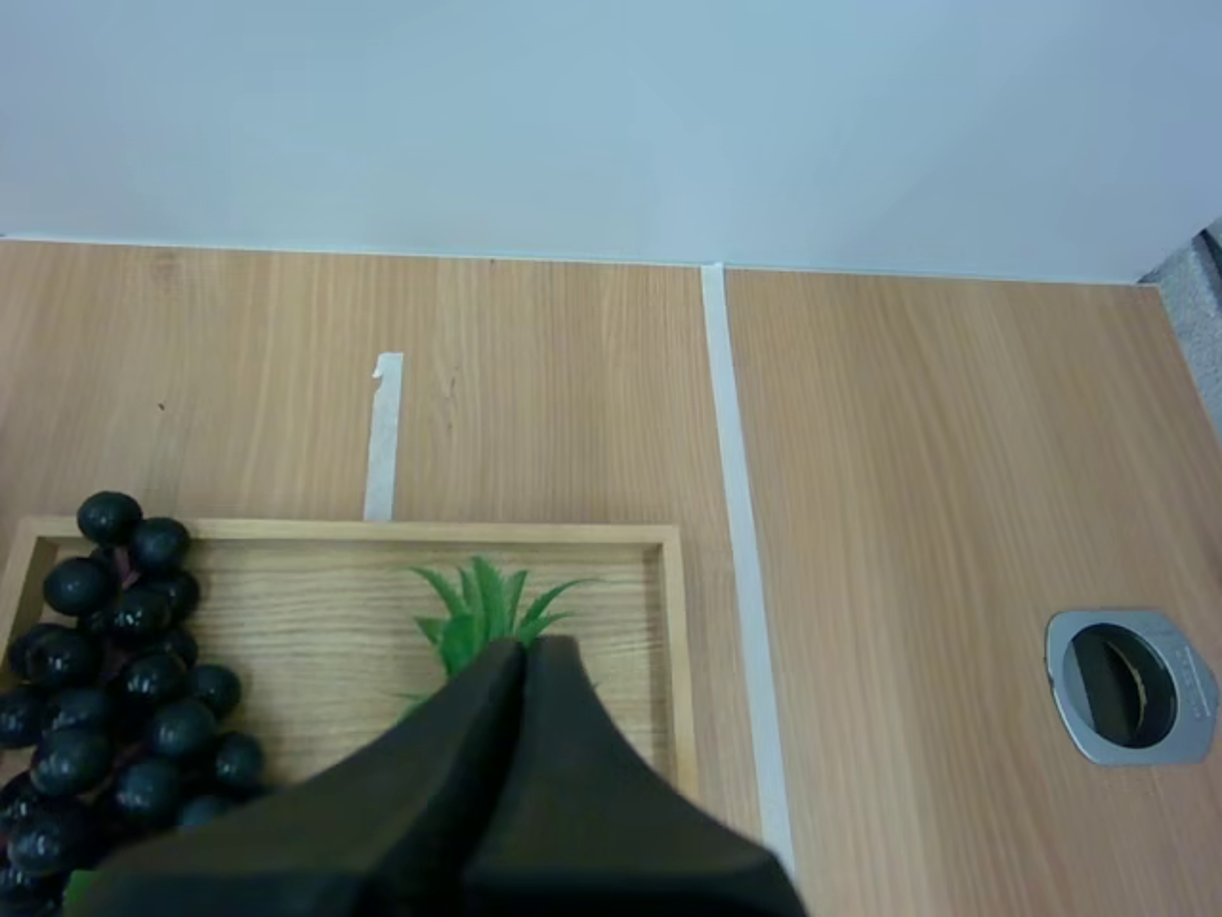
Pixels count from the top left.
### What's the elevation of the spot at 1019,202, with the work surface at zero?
about 5.6 cm

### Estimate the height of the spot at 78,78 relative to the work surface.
about 9.7 cm

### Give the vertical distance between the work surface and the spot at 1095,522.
about 0.0 cm

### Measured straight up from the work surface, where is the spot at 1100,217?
about 5.0 cm

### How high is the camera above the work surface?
about 32.2 cm

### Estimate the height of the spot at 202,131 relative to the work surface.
about 7.4 cm

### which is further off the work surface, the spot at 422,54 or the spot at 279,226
the spot at 422,54

